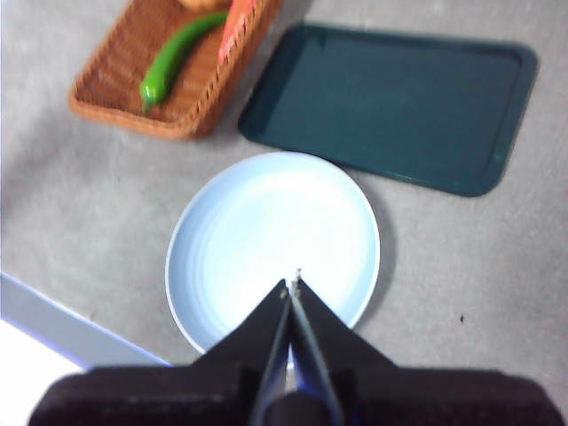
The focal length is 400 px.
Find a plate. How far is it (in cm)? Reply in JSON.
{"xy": [280, 213], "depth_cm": 39.2}
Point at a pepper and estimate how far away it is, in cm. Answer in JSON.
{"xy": [156, 84], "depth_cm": 46.6}
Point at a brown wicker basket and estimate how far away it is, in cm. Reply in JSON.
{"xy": [103, 95], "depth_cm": 48.7}
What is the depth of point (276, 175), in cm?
40.9
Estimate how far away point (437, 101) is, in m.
0.38
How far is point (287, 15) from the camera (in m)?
0.49
